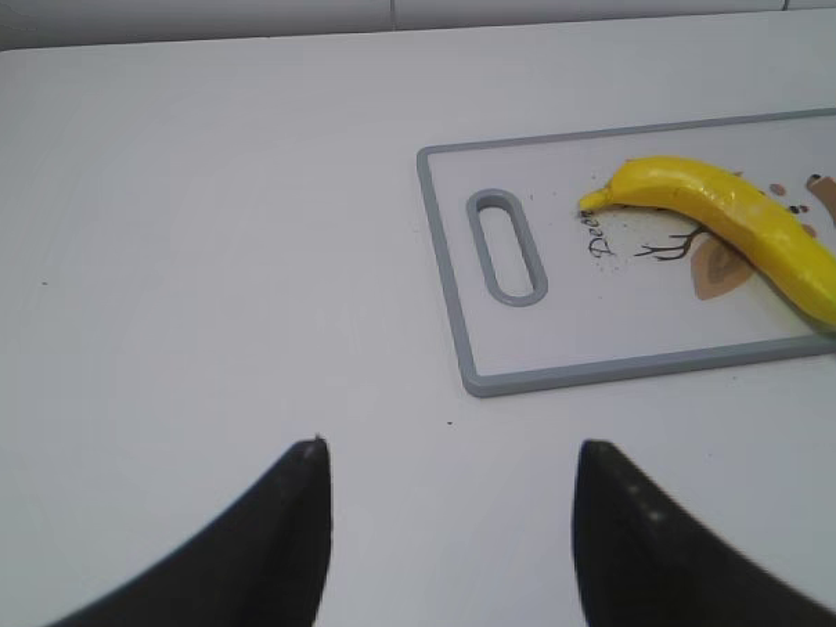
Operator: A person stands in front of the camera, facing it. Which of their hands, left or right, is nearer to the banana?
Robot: Left
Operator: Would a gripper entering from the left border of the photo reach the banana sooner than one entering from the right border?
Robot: No
